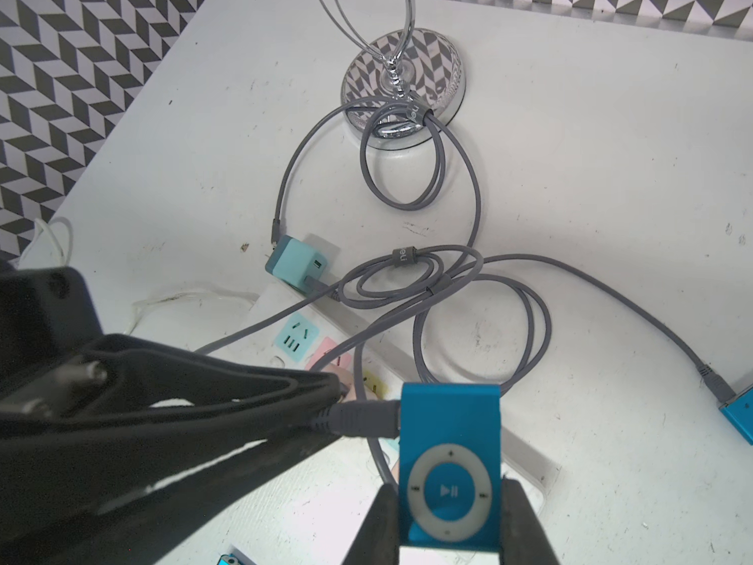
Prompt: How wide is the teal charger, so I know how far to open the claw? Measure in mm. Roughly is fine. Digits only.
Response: 51

